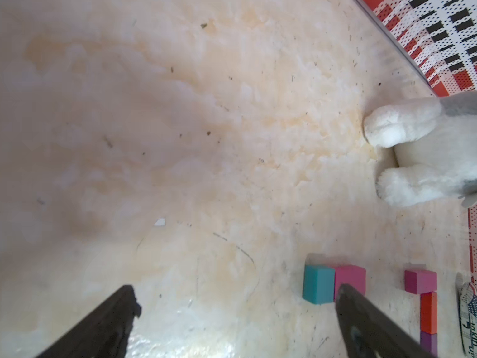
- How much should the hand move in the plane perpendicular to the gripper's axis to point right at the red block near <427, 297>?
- 0.32 metres right and 0.24 metres down.
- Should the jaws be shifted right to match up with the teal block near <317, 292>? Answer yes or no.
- Yes.
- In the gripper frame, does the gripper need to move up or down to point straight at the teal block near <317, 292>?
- Down.
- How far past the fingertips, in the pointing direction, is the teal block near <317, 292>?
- 0.07 metres.
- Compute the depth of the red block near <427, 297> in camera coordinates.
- 0.35 metres.
